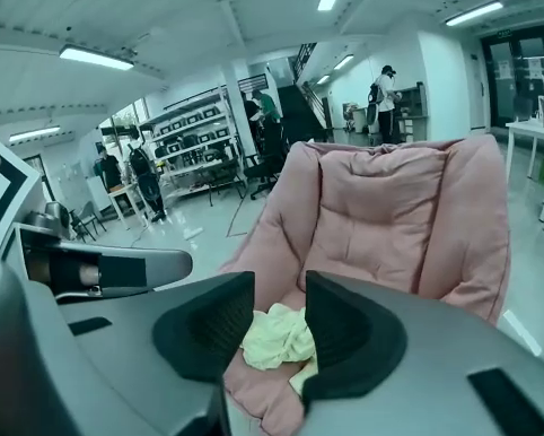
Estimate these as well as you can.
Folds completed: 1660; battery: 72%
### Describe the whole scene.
In the foreground, a gripper's dark fingers are on either side of a pale yellow-green cloth lying on a cushioned pink chair. Behind it is a bright room with white walls, ceiling lights, and a shelving rack filled with items. Several people stand in the background, including one in a dark cap near the right side.

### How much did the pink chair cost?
The photo doesn't show the chair's price, so I can't tell.

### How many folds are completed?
1660 folds

### Is the distance from the camera to pixel [183, 233] greater than the distance to the cloth at [278, 337]?
yes

### Pixel [244, 119] — depth (m)?
3.01 m or so.

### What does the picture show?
A gripper with two dark fingers is reaching toward a crumpled pale yellow-green cloth on a padded pink chair in a large workspace.

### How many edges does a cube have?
A cube has 12 edges.

